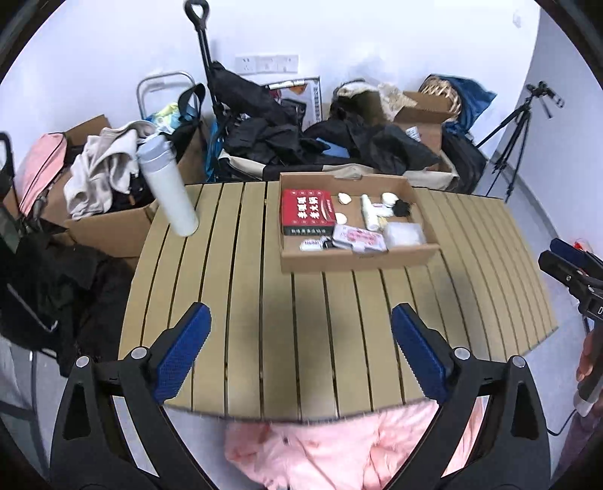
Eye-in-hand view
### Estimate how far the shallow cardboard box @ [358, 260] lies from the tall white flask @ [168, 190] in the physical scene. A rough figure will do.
14 in

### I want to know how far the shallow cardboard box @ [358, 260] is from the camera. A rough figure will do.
16 in

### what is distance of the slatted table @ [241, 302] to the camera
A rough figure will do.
16 in

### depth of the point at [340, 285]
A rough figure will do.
17 in

